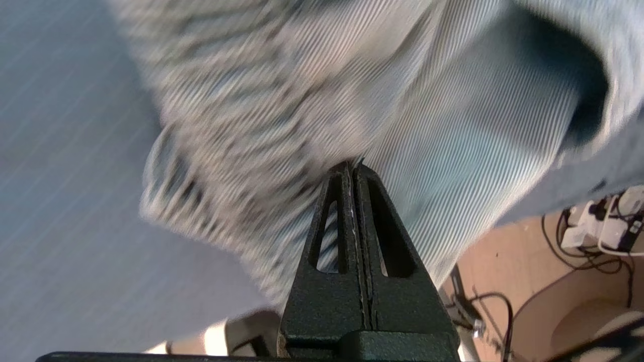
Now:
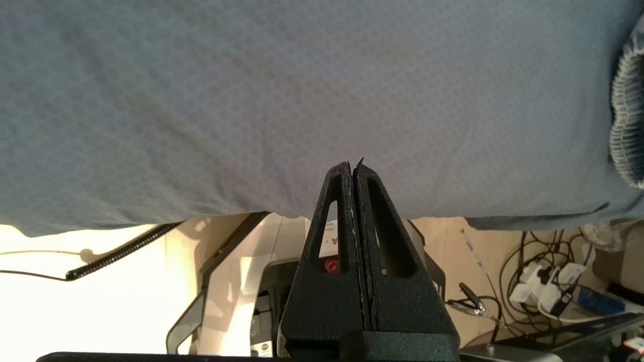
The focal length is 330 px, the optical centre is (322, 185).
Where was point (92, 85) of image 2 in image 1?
out of view
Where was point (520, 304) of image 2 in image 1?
[576, 249]
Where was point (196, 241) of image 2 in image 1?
hidden
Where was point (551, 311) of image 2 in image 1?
[618, 247]
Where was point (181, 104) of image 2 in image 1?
out of view
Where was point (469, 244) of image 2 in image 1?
hidden
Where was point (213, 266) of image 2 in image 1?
hidden
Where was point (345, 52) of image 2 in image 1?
out of view
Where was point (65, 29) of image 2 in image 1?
out of view
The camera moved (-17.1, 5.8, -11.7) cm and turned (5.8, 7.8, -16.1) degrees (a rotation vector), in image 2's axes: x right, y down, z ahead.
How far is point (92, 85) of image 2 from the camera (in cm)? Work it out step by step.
Match in image 1: out of view, so can't triangulate
Depth by eye ≈ 16.8 cm
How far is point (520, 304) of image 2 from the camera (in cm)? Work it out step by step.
Match in image 1: (576, 249)
Lens distortion: small
With the camera's turn undone = (576, 249) rotated by (-5.8, -7.8, 16.1) degrees = (489, 336)
Shift in y = 336 − 304 = 32 px
Pixels from centre = 336 − 185 = 151 px
Depth = (focal length × move down − pixels from centre × move ahead) ÷ shift = (330 × 5.8 − 151 × (-11.7)) ÷ 32 = (1914 − (-1766.7)) ÷ 32 = 3680.7 ÷ 32 = 115.0 cm
